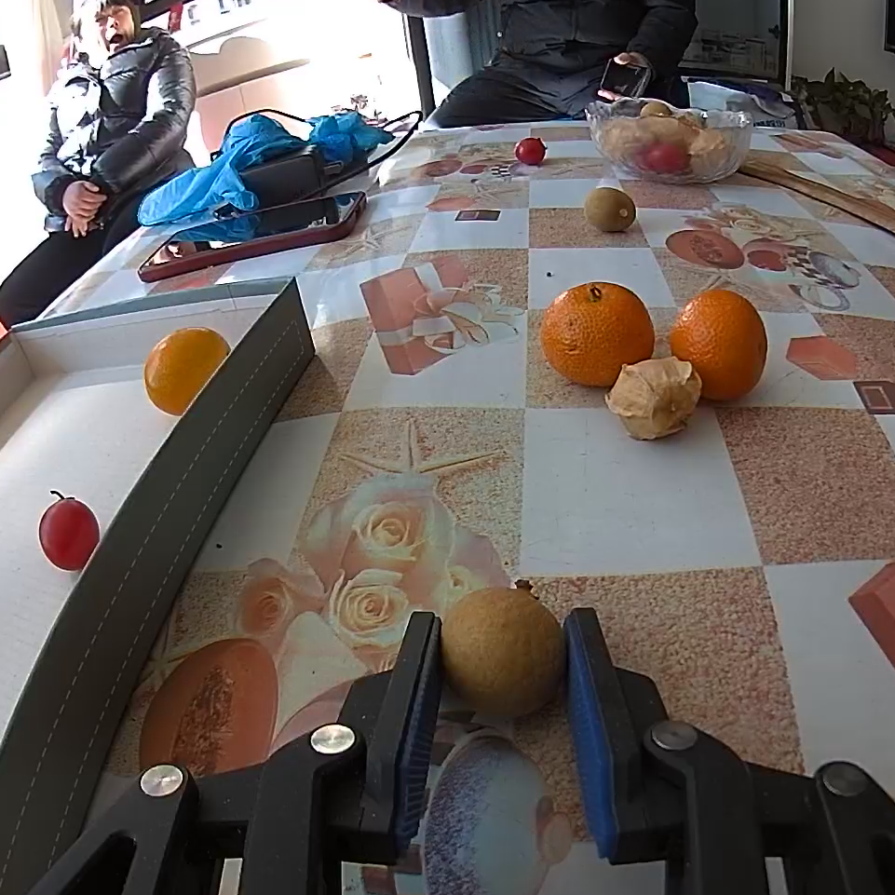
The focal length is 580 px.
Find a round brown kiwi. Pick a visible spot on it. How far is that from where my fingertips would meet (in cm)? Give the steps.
Where the fingertips would meet: at (499, 636), depth ~ 13.1 cm
Round brown kiwi: at (503, 655), depth ~ 10.5 cm
Ahead = object depth - fingertip depth = 10.5 - 13.1 = -2.6 cm
Right of the fingertips ~ 0.1 cm
Down from the fingertips ~ -0.3 cm
Distance = sqrt(ahead**2 + right**2 + down**2) = sqrt((-2.6)**2 + 0.1**2 + (-0.3)**2) = 2.6 cm
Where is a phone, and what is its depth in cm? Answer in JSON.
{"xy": [254, 236], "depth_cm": 32.7}
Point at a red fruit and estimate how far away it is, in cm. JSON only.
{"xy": [531, 150], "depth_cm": 38.5}
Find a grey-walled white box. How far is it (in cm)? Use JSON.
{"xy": [208, 467], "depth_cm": 15.6}
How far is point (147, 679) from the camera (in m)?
0.127
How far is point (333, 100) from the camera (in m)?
1.053
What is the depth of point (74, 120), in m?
0.944
